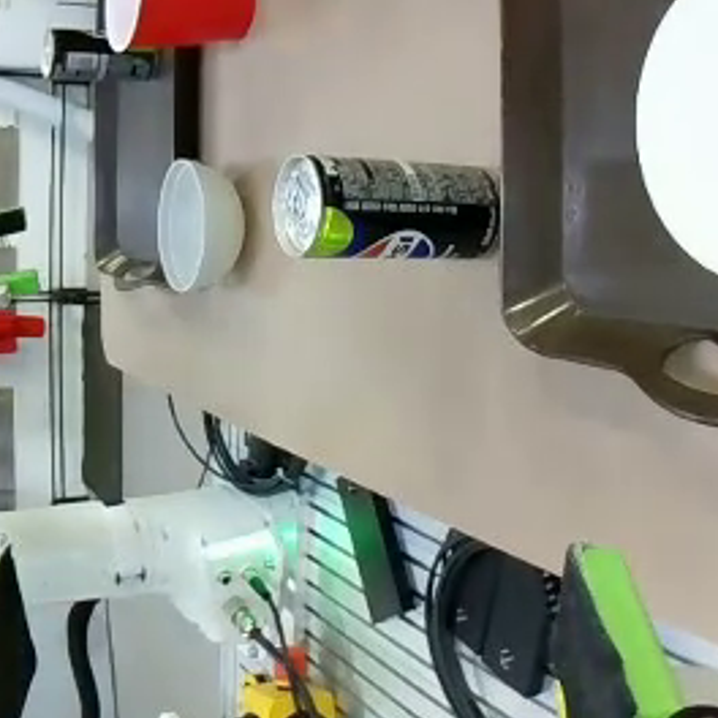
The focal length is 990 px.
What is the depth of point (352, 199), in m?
0.484
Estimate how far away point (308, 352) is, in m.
0.753
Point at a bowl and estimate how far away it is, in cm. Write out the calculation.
Location: (197, 197)
Endpoints: (201, 164), (201, 289)
Apparent size = 289 − 164 = 125 px
Physical size ≈ 10.6 cm
Distance from the camera = focal length × physical size / apparent size = 990 × 10.6 / 125 = 84.0 cm
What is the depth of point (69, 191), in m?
3.830
